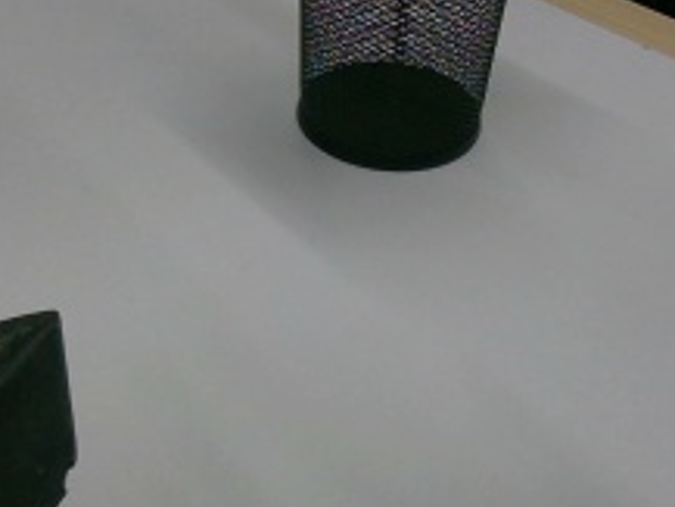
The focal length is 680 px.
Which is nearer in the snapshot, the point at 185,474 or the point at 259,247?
the point at 185,474

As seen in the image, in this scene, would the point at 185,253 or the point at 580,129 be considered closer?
the point at 185,253

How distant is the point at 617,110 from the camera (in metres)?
0.323

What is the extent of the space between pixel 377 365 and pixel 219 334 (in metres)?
0.051

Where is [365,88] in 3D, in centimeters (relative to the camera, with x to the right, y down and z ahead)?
(1.1, -6.3, 26.2)

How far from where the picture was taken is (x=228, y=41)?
357 mm

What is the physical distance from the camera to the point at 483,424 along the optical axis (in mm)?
193

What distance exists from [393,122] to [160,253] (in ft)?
0.337

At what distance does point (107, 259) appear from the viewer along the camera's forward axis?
236mm

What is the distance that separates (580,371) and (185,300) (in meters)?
0.129

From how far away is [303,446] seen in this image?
186 mm

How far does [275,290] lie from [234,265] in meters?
0.019

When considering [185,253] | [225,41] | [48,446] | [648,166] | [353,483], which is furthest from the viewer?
[225,41]

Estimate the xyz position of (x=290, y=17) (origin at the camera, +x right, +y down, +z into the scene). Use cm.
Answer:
(-2.6, -13.0, 38.2)

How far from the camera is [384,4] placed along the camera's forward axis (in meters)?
0.238

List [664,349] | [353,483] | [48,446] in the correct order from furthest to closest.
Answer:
[664,349] → [353,483] → [48,446]

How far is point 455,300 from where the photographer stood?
0.752 feet

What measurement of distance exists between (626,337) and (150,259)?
16.3 cm

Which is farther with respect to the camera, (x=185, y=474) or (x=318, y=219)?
(x=318, y=219)

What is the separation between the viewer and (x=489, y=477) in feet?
0.592

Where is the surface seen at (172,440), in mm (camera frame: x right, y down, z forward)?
(-46, 52, 185)

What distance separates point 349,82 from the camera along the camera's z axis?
10.40 inches

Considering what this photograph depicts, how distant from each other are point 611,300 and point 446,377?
2.78 inches
